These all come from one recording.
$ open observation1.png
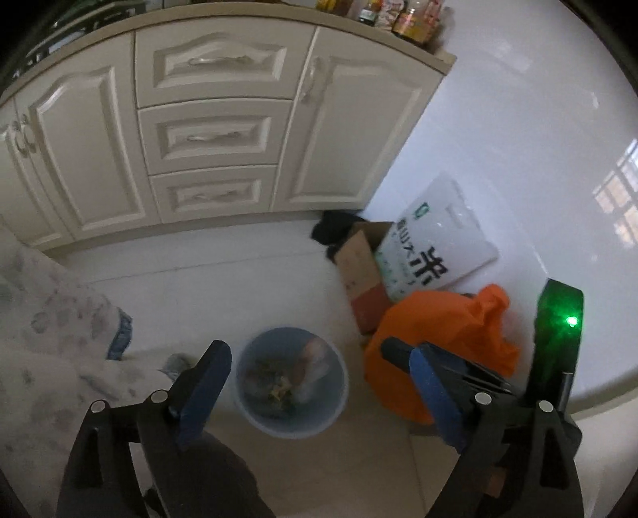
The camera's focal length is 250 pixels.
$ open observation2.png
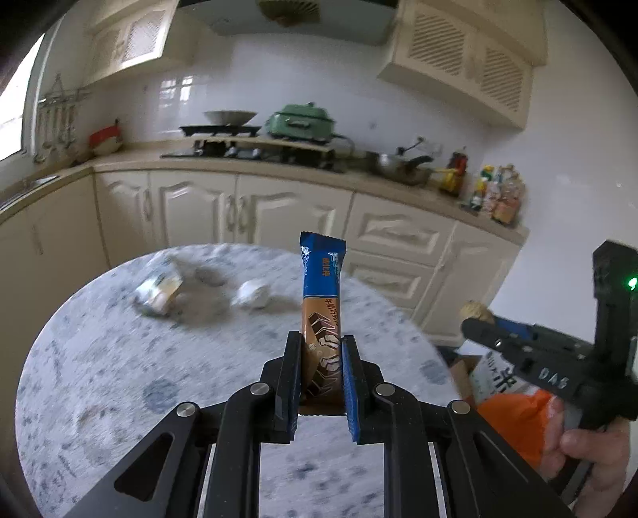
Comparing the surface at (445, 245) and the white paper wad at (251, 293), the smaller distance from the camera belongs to the white paper wad at (251, 293).
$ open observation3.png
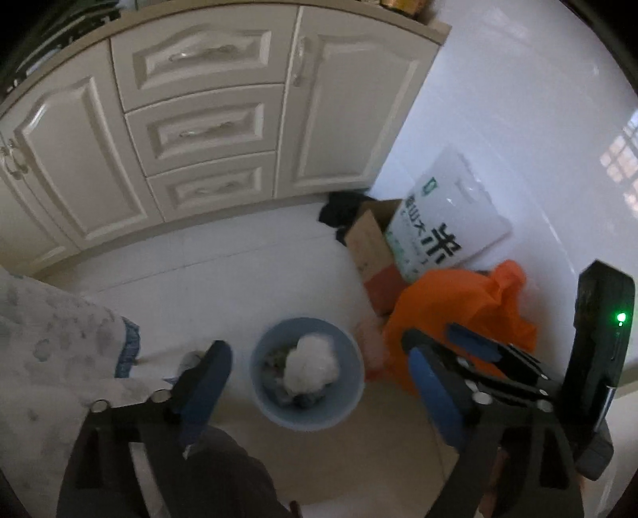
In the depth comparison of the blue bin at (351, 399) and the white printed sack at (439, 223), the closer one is the blue bin.
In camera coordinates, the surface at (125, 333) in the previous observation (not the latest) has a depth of 24.0 centimeters.
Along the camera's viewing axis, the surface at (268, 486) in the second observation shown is 14.8 centimeters out.
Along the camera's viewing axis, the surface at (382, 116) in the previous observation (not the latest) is 111.4 centimeters out.
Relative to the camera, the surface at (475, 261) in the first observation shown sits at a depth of 47.4 centimeters.
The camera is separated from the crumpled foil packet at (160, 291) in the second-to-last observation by 28.8 centimeters.
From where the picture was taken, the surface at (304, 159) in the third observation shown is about 64.3 centimeters away.
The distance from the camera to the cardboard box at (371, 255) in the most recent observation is 73.5 centimeters.
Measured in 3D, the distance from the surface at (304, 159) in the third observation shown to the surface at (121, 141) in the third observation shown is 47.5 centimeters.
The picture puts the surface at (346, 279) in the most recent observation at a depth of 77.5 centimeters.
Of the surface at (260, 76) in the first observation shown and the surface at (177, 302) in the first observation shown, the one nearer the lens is the surface at (260, 76) in the first observation shown.
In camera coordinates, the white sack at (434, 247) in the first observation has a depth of 56.5 centimeters.
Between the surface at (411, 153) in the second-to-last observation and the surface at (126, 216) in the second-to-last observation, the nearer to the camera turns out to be the surface at (126, 216) in the second-to-last observation.
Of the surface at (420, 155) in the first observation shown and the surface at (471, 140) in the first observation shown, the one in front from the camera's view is the surface at (471, 140) in the first observation shown.
